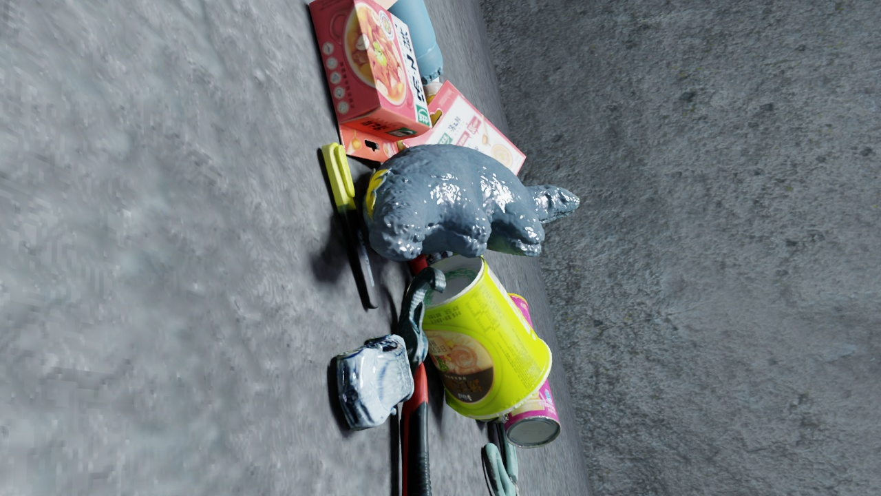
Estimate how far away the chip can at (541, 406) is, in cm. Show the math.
Edge pixels: (509, 293), (549, 443)
Physical size across the line of sight ~ 20.8 cm
Size in the image = sqrt((549 - 509)**2 + (443 - 293)**2) = 155 px
Focal length ~ 630 px
Distance = focal length * physical size / size in the image = 630 * 20.8 / 155 = 84.5 cm
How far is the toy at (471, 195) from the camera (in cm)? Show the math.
Edge pixels: (364, 206), (579, 199)
Physical size across the line of sight ~ 18.9 cm
Size in the image = sqrt((579 - 364)**2 + (206 - 199)**2) = 215 px
Distance = focal length * physical size / size in the image = 630 * 18.9 / 215 = 55.4 cm
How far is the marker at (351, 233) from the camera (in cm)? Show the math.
Edge pixels: (330, 143), (372, 308)
Physical size across the line of sight ~ 12.3 cm
Size in the image = sqrt((372 - 330)**2 + (308 - 143)**2) = 170 px
Distance = focal length * physical size / size in the image = 630 * 12.3 / 170 = 45.6 cm
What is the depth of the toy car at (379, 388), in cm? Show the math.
Edge pixels: (365, 341), (384, 423)
Physical size across the line of sight ~ 5.5 cm
Size in the image = sqrt((384 - 365)**2 + (423 - 341)**2) = 84 px
Distance = focal length * physical size / size in the image = 630 * 5.5 / 84 = 41.2 cm
